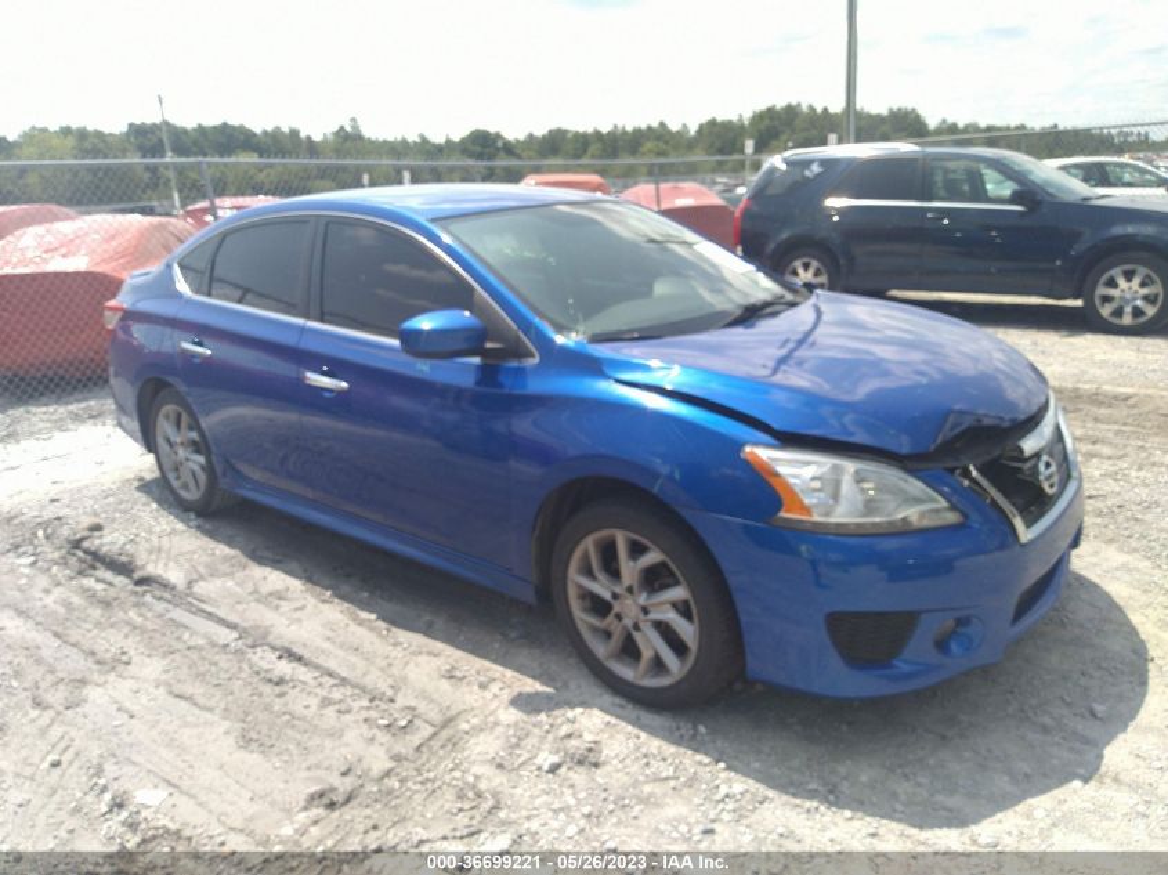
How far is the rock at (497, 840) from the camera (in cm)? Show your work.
Edges: (480, 845), (513, 841)
Actual size ≈ 9.3 cm
Size in the image = √((513 - 480)² + (845 - 841)²) = 33 px
Focal length ≈ 990 px
Depth = focal length × actual size / size in the image = 990 × 9.3 / 33 = 279.0 cm
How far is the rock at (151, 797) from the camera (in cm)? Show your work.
Edges: (133, 796), (168, 796)
Actual size ≈ 11.0 cm
Size in the image = 168 - 133 = 35 px
Depth = focal length × actual size / size in the image = 990 × 11.0 / 35 = 311.1 cm
